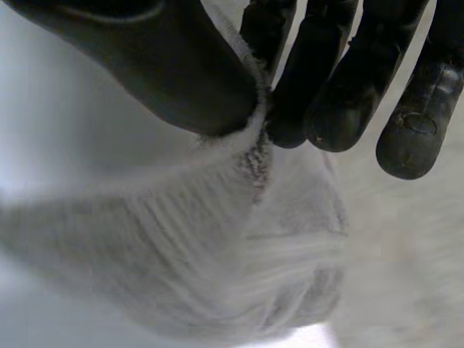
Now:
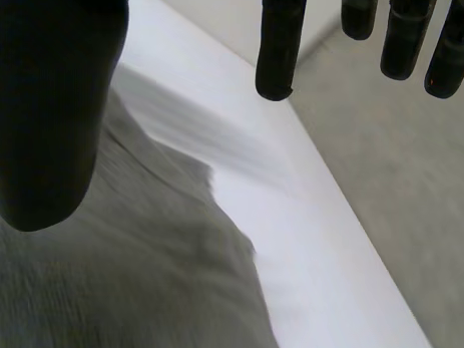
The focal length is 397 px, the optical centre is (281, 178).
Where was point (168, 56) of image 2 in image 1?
out of view
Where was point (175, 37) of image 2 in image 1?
out of view
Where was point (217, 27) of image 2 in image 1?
out of view
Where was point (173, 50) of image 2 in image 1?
out of view
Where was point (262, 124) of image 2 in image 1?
out of view
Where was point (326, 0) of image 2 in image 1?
out of view
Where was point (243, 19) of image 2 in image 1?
out of view
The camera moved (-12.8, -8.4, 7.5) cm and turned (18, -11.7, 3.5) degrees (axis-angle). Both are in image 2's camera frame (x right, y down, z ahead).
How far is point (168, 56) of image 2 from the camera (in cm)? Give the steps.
In image 1: out of view, so can't triangulate
Estimated depth ≈ 56.1 cm
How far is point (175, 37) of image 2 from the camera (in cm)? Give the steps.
In image 1: out of view, so can't triangulate
Estimated depth ≈ 62.7 cm
